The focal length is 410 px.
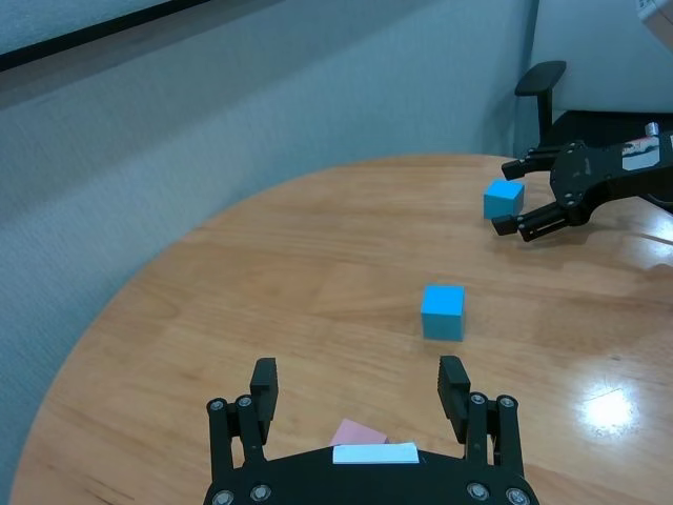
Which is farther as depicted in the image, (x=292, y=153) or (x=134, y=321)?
(x=292, y=153)

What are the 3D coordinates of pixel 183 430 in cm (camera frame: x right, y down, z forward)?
(-11.3, 13.2, 31.2)

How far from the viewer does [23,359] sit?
44.1cm

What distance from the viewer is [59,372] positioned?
39.5cm

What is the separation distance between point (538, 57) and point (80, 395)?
1.386m

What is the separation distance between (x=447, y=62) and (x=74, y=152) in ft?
2.639

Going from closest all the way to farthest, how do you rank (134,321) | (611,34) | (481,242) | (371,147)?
(481,242) → (134,321) → (371,147) → (611,34)

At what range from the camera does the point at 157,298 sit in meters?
0.454

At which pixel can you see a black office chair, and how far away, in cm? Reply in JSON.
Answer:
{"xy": [541, 79], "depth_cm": 109.1}

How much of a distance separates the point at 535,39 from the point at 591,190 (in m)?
1.094

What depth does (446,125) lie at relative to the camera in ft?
3.300

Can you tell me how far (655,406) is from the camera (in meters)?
0.248

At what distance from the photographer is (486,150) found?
123.3 centimetres

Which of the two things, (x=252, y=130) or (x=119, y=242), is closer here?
(x=119, y=242)

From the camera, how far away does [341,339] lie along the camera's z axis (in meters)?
0.347

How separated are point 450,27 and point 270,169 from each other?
582mm

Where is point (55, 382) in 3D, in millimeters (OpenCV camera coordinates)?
(-261, 119, 386)

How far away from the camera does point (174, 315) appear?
424 mm
